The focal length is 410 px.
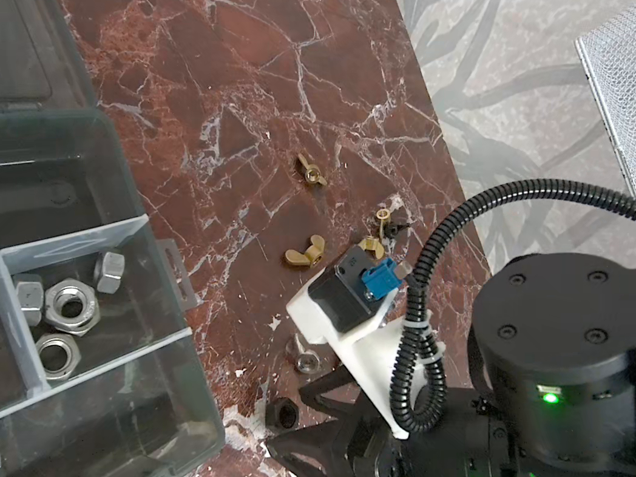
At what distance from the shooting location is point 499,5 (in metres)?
0.60

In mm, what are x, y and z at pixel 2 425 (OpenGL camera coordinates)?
(-165, -91, -202)

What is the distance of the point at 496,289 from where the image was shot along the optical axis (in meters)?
0.17

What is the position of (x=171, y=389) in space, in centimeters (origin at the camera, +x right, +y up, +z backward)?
(-9.7, -9.3, -26.0)

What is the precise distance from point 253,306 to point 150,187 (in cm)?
11.4

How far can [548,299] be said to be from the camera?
156mm

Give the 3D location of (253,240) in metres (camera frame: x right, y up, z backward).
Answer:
(-0.055, -0.003, -0.344)

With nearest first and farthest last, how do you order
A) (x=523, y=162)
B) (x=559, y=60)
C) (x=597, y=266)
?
(x=597, y=266), (x=559, y=60), (x=523, y=162)

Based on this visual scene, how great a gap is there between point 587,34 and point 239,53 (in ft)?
1.36

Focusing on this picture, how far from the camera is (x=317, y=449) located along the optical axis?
8.84 inches

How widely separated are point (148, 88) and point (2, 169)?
12.1cm

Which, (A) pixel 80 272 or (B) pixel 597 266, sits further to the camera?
(A) pixel 80 272

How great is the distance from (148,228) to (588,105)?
22.57 inches

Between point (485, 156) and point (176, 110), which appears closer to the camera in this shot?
point (176, 110)

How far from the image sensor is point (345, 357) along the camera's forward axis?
210 mm

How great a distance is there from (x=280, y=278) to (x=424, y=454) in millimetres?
183

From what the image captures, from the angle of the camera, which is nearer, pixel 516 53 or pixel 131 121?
pixel 131 121

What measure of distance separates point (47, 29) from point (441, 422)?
33.9cm

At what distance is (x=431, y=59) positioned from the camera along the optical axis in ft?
2.21

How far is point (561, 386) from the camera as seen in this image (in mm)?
136

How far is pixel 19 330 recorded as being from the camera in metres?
0.18

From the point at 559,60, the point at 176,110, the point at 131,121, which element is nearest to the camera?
the point at 131,121

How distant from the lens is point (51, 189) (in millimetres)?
250
